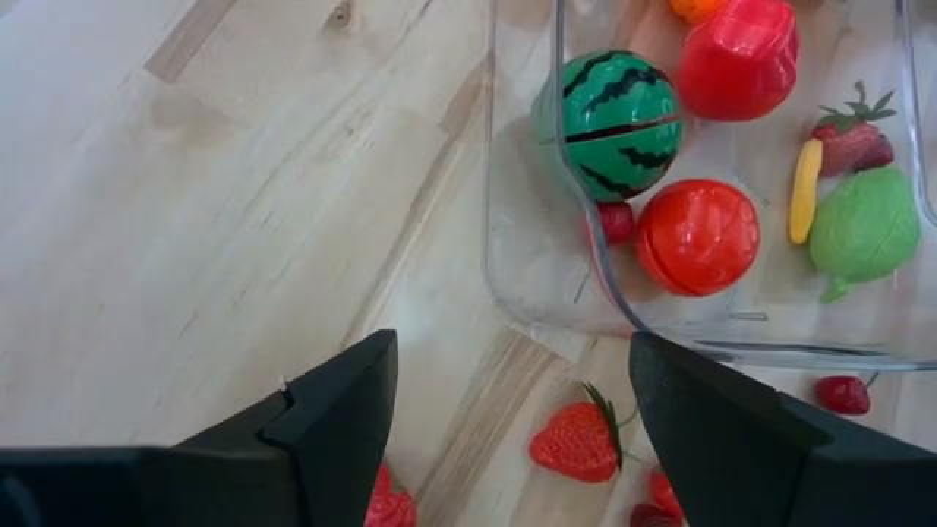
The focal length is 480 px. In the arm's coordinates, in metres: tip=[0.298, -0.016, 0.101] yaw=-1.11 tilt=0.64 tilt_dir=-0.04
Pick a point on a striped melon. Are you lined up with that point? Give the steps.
Striped melon: at (620, 125)
Spot straight below the gripper: (417, 358)
Error right in the picture ≈ 0.062 m
Error up in the picture ≈ 0.087 m
Picture right, in the arm's axes = (cos(yaw), sin(yaw)) = (cos(-1.11), sin(-1.11)) = (0.445, -0.896)
Picture up, in the arm's axes = (-sin(yaw), cos(yaw)) = (0.896, 0.445)
Move = error right × picture right + error up × picture up = 0.062 × (0.445, -0.896) + 0.087 × (0.896, 0.445) = (0.106, -0.017) m
Goal = tip + move = (0.298, -0.016) + (0.106, -0.017) = (0.404, -0.033) m
Length of the move = √(0.106² + (-0.017)²) = 0.107 m
Lined up (within 0.02 m)? 0.107 ≥ 0.02, so no
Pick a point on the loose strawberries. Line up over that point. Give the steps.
Loose strawberries: at (576, 442)
Spot straight below the gripper: (417, 358)
Error right in the picture ≈ 0.062 m
Error up in the picture ≈ -0.034 m
Picture right, in the arm's axes = (cos(yaw), sin(yaw)) = (cos(-1.11), sin(-1.11)) = (0.445, -0.896)
Picture up, in the arm's axes = (-sin(yaw), cos(yaw)) = (0.896, 0.445)
Move = error right × picture right + error up × picture up = 0.062 × (0.445, -0.896) + (-0.034) × (0.896, 0.445) = (-0.003, -0.071) m
Goal = tip + move = (0.298, -0.016) + (-0.003, -0.071) = (0.295, -0.087) m
Length of the move = √((-0.003)² + (-0.071)²) = 0.071 m
Lined up before the move (within 0.02 m)? 0.071 ≥ 0.02, so no
